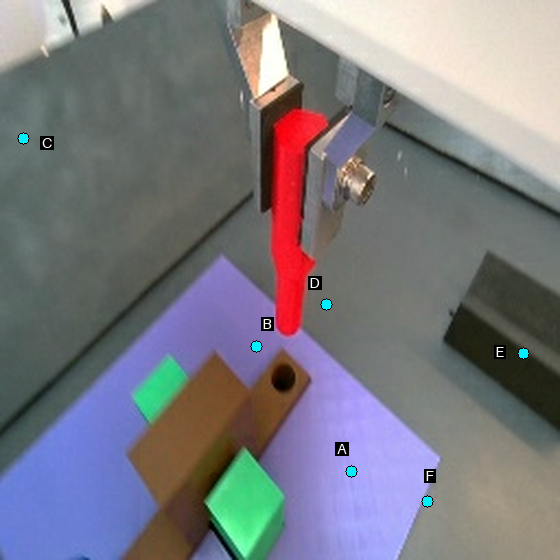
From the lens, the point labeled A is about 24.0 cm away.
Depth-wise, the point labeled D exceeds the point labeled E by 8.5 cm.
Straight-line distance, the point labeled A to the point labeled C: 36.8 cm.
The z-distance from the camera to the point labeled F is 27.8 cm.
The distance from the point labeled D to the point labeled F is 16.8 cm.
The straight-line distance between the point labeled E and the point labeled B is 23.1 cm.
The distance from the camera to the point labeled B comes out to 29.1 cm.
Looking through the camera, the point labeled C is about 32.6 cm away.
